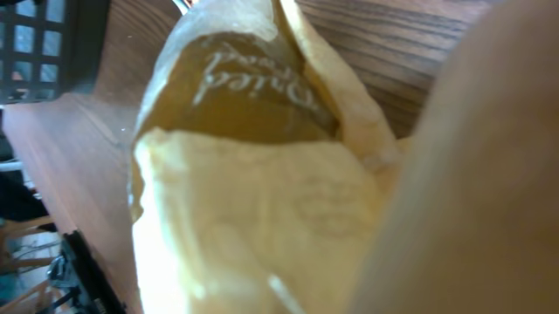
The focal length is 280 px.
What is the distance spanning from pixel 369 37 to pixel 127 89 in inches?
10.75

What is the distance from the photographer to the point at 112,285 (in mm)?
397

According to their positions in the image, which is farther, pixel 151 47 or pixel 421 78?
pixel 151 47

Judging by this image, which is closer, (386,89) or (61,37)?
(386,89)

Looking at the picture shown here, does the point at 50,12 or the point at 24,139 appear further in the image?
the point at 24,139

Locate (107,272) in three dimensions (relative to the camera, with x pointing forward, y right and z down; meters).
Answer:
(0.401, -0.242, 0.167)

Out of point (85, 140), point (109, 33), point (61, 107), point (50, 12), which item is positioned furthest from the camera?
point (61, 107)

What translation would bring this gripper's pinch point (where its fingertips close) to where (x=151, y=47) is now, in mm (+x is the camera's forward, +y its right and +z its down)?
(193, -128, -146)

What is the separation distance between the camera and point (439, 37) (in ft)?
0.47

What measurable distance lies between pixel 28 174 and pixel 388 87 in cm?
71.1

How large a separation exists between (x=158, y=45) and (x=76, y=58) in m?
0.13

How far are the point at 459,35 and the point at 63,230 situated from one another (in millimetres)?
615

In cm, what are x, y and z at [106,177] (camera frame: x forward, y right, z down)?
(37.5, -22.7, 2.9)

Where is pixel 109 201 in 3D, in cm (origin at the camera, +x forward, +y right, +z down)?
(37.7, -22.4, 6.1)

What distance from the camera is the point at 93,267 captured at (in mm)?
411

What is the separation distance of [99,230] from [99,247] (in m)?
0.03

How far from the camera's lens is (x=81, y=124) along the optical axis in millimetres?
404

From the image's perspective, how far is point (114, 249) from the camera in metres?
0.38

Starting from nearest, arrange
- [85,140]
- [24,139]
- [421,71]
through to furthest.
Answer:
[421,71] < [85,140] < [24,139]

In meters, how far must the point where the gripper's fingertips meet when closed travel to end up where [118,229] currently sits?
0.35

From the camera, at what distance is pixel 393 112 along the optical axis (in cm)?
16.1

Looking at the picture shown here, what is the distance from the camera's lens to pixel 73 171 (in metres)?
0.44

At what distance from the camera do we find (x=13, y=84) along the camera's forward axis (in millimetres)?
296

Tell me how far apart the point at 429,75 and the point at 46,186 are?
633 mm

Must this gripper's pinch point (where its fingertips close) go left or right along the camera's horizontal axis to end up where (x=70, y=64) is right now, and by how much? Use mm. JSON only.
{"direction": "left", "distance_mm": 240}

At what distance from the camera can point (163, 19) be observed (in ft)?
0.89

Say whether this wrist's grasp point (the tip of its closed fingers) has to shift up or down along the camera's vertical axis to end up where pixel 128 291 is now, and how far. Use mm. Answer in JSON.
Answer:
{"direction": "down", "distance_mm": 144}
